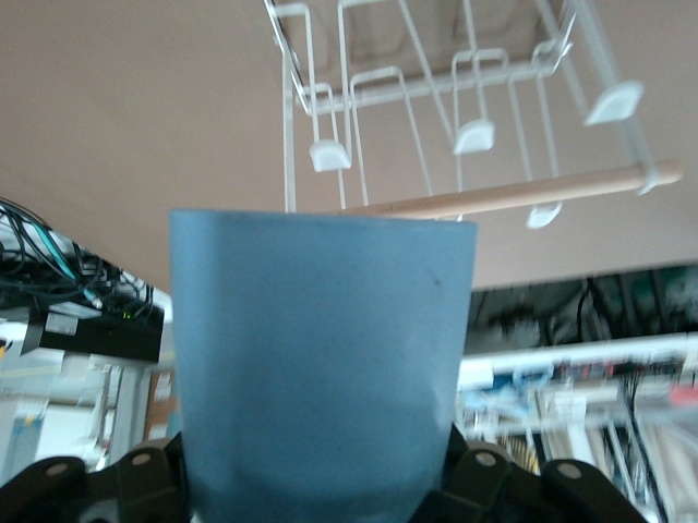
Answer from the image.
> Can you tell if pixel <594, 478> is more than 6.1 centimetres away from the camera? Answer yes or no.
yes
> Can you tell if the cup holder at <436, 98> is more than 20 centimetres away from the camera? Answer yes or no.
yes
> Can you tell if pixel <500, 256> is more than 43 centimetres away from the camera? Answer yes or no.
yes
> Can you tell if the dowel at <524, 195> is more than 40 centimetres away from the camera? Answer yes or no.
no
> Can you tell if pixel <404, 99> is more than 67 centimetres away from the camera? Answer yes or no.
no
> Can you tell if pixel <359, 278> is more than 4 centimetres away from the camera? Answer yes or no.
yes
